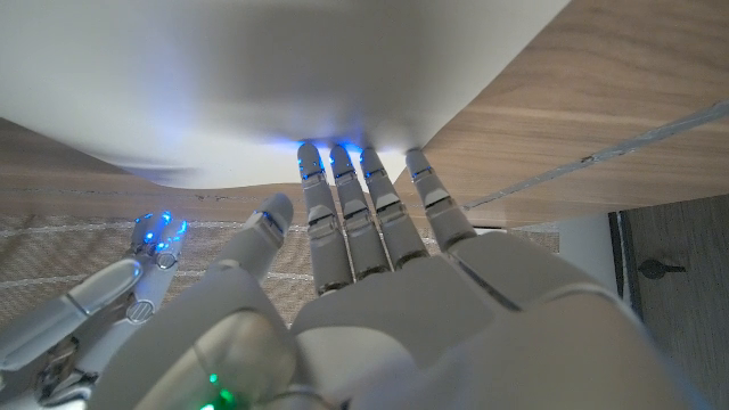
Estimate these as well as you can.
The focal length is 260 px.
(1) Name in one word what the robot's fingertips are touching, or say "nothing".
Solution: Sheet
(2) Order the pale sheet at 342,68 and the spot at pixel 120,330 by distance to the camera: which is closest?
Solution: The pale sheet at 342,68.
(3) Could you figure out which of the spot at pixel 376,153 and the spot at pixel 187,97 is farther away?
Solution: The spot at pixel 376,153.
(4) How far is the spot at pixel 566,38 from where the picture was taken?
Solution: 8.7 cm.
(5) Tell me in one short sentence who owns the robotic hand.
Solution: I can't tell who owns the robotic hand from the photo.
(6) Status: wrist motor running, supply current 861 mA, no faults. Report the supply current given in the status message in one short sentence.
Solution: The supply current is 861 mA.
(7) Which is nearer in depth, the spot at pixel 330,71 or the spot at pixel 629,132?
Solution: The spot at pixel 330,71.
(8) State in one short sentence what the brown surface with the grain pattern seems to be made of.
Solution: It seems to be made of wood or a wood-look laminate.
